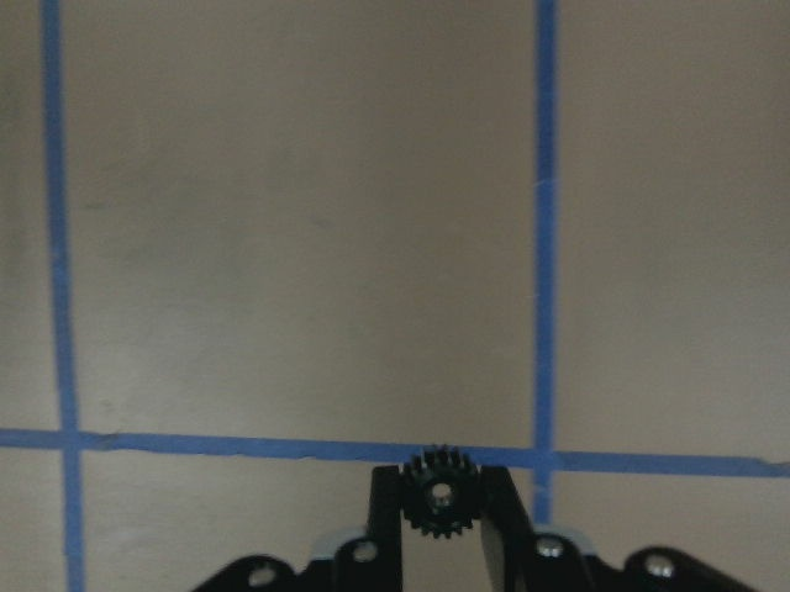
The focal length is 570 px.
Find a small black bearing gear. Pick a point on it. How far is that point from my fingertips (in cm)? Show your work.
Where the fingertips would meet: pixel (439, 502), depth ≈ 16.0 cm
Small black bearing gear: pixel (442, 493), depth ≈ 14.9 cm
Forward = object depth − fingertip depth = 14.9 − 16.0 = -1.1 cm
Right of the fingertips ≈ 0.0 cm
Down from the fingertips ≈ -0.6 cm
Straight-line distance = √(forward² + right² + down²) = √((-1.1)² + 0.0² + (-0.6)²) = 1.3 cm
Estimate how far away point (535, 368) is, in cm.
28.0
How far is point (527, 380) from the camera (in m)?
0.281
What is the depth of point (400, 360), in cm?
28.3
